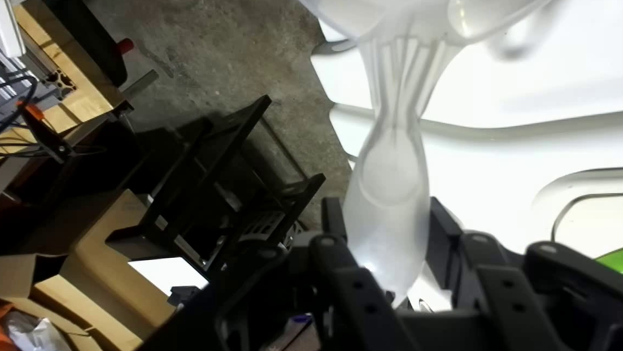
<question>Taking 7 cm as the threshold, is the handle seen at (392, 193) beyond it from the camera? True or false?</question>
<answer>True</answer>
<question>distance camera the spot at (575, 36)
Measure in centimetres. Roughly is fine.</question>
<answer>Approximately 21 cm.</answer>
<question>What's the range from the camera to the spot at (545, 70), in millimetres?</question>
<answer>Close to 228 mm.</answer>
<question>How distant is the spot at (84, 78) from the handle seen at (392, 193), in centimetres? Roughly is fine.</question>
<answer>approx 57 cm</answer>
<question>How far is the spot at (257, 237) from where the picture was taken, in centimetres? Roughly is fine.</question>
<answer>166 cm or so.</answer>
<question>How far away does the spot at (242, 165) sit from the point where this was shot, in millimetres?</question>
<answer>About 1683 mm from the camera.</answer>
